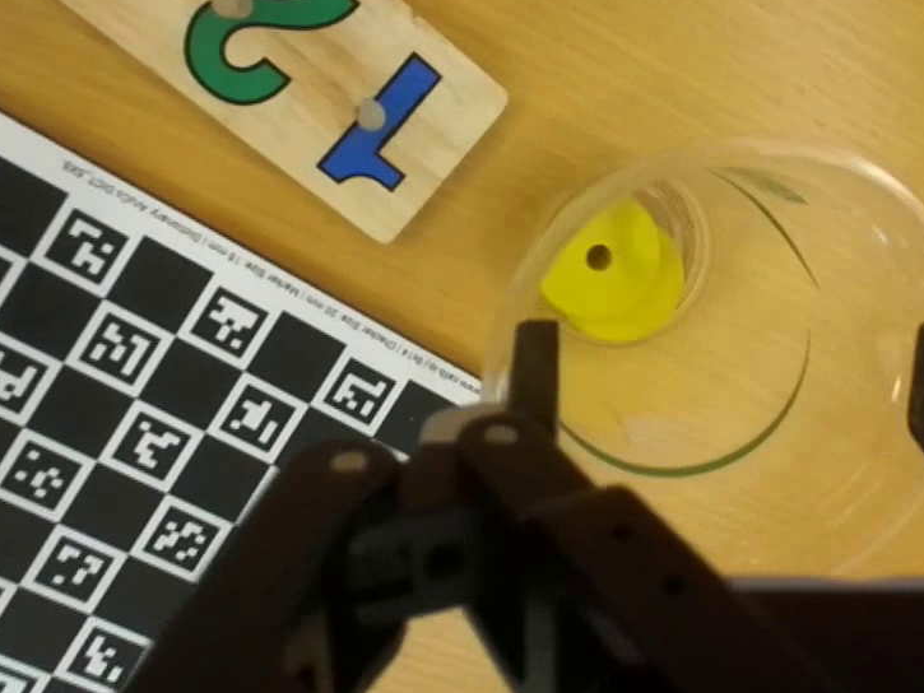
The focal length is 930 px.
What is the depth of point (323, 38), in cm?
23.5
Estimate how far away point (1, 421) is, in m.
0.24
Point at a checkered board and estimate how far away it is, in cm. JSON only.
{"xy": [47, 373], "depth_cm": 24.3}
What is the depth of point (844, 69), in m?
0.28
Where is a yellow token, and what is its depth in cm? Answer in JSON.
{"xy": [613, 280], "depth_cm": 26.9}
